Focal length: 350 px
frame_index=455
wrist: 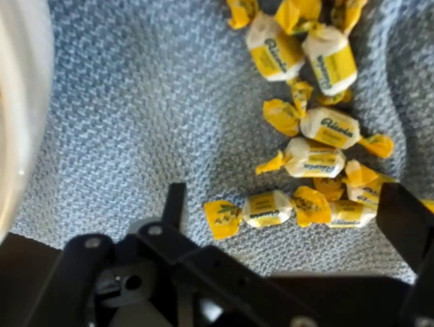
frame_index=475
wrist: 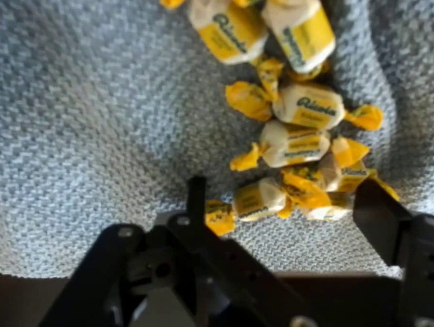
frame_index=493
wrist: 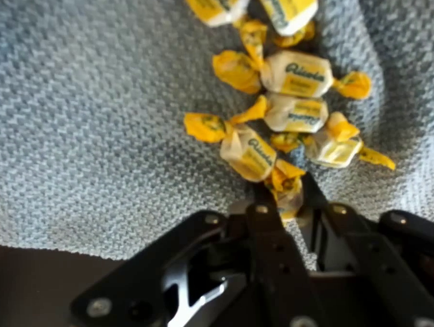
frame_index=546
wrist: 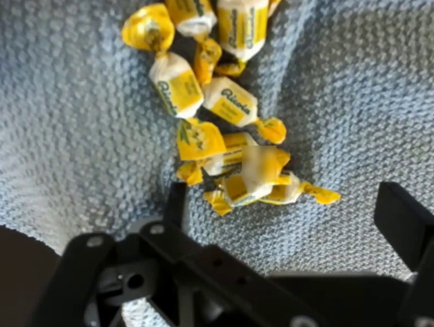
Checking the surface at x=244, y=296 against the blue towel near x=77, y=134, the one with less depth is the surface at x=244, y=296.
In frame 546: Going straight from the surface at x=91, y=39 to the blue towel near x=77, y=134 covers 3.5 centimeters.
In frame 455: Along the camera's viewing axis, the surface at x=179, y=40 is 14.0 centimeters out.
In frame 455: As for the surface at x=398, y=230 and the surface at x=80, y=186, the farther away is the surface at x=80, y=186.
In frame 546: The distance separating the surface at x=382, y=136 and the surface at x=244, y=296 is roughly 12.8 centimeters.
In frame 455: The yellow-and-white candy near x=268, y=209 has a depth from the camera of 16.9 centimeters.
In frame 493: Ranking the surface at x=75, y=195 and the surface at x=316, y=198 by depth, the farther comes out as the surface at x=75, y=195.
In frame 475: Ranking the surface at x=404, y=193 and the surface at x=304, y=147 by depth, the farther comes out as the surface at x=404, y=193.
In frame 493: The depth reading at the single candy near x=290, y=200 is 14.9 centimeters.
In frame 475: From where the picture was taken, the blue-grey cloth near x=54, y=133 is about 13.0 centimeters away.
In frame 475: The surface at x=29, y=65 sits 11.3 centimeters from the camera.
